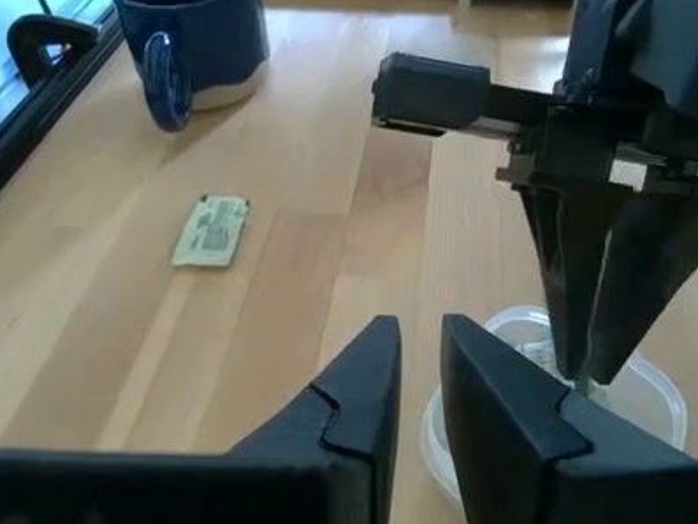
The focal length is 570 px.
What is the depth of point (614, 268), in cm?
19.1
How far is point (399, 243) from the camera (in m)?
0.346
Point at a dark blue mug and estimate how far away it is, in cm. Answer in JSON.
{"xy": [190, 16], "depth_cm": 38.3}
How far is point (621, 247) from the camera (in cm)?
18.9
